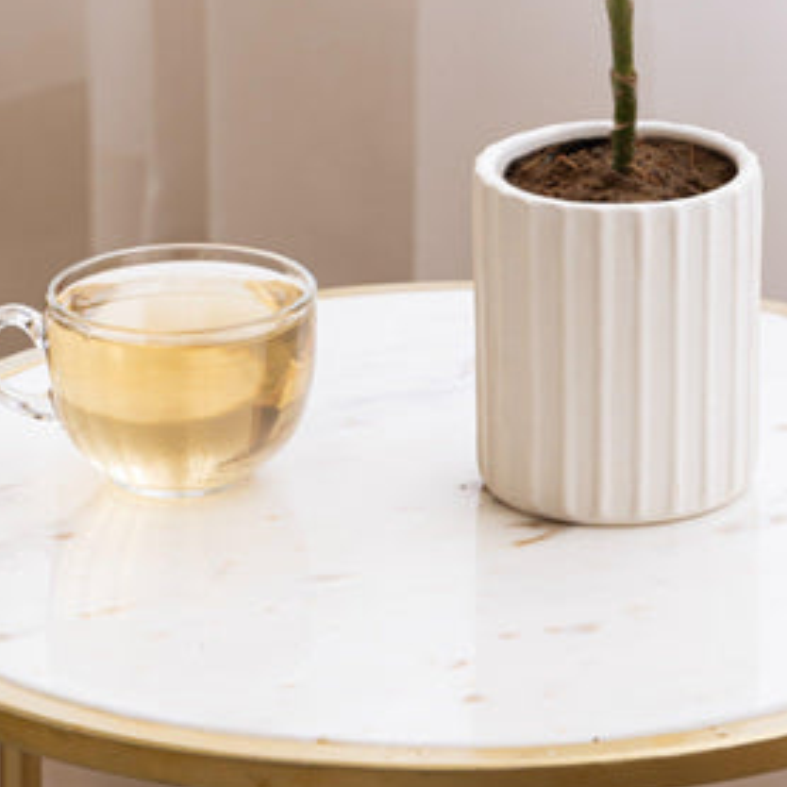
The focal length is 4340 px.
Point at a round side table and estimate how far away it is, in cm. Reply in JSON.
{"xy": [485, 604], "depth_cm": 142.9}
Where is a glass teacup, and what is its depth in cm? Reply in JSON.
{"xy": [168, 360], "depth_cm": 146.6}
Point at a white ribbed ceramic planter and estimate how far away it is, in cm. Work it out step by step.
Location: (615, 341)
Edges: (607, 123), (621, 522)
Span in the image = √((621 - 607)² + (522 - 123)²) = 399 px
Physical span ≈ 13.5 cm
Depth = focal length · physical span / span in the image = 4340 · 13.5 / 399 = 146.8 cm
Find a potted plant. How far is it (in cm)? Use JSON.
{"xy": [629, 188], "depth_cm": 148.1}
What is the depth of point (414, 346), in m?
1.666
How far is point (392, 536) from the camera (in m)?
1.483
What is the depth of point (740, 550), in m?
1.466
